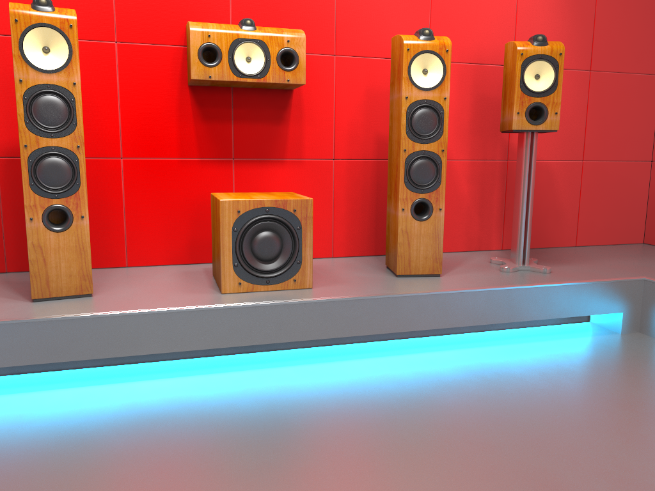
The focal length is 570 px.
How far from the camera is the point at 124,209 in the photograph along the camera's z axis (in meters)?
2.59

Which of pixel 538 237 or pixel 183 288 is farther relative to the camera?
pixel 538 237

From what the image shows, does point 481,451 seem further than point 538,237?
No

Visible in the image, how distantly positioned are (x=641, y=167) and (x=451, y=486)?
2.78 m

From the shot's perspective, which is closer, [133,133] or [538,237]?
[133,133]

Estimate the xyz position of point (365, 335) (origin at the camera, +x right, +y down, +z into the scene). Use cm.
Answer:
(16, 38, 238)

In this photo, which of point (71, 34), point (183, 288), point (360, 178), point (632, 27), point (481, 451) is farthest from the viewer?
point (632, 27)

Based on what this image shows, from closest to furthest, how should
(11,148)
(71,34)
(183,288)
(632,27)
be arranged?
(71,34)
(183,288)
(11,148)
(632,27)

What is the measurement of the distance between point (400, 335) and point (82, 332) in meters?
1.26

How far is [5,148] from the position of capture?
7.91ft

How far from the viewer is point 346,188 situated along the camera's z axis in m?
2.88

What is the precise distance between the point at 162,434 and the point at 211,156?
4.69 ft

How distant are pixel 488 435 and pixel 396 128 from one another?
135 cm

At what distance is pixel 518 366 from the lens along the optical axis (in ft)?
7.01

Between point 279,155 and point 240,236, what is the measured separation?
0.74 metres

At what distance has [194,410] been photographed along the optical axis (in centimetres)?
174

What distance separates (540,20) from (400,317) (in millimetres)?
1917

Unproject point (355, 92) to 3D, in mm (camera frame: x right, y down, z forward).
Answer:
(138, -759, 2810)

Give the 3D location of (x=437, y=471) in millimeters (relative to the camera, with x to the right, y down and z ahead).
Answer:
(277, 567, 1423)

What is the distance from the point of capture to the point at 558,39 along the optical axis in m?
3.09

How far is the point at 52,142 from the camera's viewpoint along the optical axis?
77.3 inches

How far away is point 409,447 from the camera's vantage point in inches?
60.6

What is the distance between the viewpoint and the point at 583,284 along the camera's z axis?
2420 millimetres
